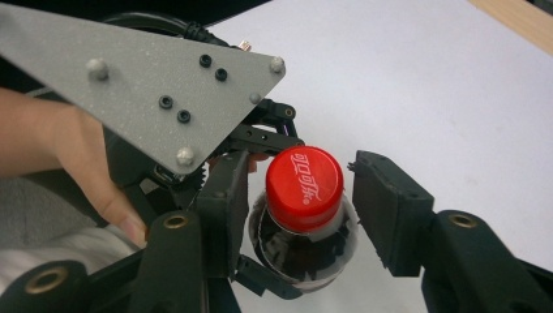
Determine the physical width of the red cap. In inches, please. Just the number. 1.2
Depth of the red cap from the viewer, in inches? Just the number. 4.4
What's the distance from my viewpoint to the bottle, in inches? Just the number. 4.4
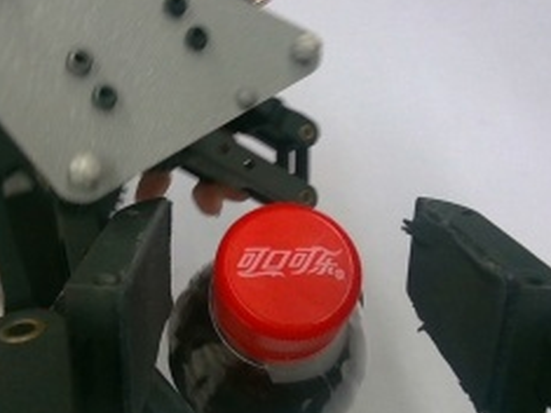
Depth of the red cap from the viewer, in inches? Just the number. 4.2
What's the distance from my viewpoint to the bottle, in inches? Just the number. 4.4
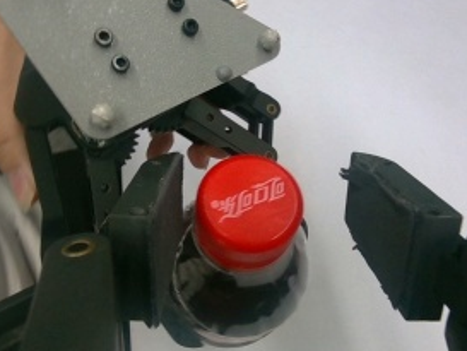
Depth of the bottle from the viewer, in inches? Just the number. 4.4
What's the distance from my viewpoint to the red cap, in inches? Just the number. 4.2
